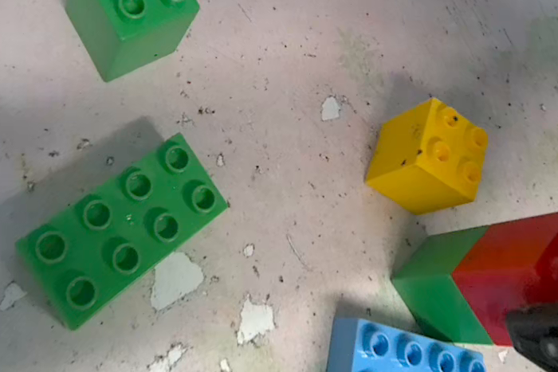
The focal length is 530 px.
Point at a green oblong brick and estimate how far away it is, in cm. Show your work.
Location: (120, 229)
Edges: (96, 190), (151, 270)
Size in the image = sqrt((151 - 96)^2 + (270 - 190)^2) = 97 px
Actual size ≈ 3.1 cm
Depth = focal length * actual size / size in the image = 530 * 3.1 / 97 = 16.9 cm
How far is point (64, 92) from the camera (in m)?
0.200
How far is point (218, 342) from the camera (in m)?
0.200
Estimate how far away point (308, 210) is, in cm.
23.0
